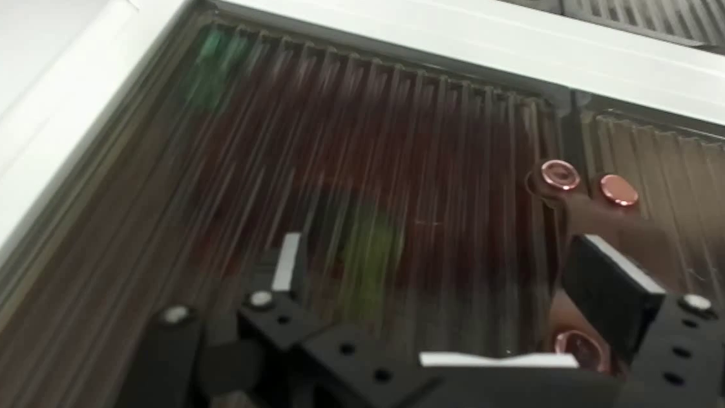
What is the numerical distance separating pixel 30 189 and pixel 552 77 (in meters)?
0.258

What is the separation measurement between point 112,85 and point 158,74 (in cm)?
2.5

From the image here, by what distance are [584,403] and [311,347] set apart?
2.01 inches

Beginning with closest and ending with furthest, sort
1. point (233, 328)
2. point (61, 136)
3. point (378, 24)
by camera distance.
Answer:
point (233, 328) → point (61, 136) → point (378, 24)

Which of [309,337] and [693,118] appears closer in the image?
[309,337]

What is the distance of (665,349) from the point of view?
0.094 m

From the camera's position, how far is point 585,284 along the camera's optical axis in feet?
0.499

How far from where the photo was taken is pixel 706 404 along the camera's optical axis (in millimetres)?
80

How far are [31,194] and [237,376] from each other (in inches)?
5.05

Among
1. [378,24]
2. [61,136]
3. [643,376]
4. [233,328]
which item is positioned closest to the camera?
[643,376]

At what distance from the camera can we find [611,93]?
26.5 cm

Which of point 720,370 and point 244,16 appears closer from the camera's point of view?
point 720,370

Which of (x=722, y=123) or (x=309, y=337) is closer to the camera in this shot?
(x=309, y=337)

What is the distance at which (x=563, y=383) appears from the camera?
0.093 meters

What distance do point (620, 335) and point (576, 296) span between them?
0.079 ft

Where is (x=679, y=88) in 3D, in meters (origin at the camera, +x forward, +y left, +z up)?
(0.274, -0.179, 0.065)

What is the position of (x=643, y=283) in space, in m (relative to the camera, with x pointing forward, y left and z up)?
(0.130, -0.075, -0.021)

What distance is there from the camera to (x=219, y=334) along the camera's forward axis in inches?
4.29

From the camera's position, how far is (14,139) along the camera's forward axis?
0.633 ft

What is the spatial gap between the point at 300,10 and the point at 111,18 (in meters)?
0.099

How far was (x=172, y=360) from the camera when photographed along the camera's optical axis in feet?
0.303

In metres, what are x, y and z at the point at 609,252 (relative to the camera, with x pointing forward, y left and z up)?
(0.143, -0.073, -0.014)

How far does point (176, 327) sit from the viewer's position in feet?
0.331
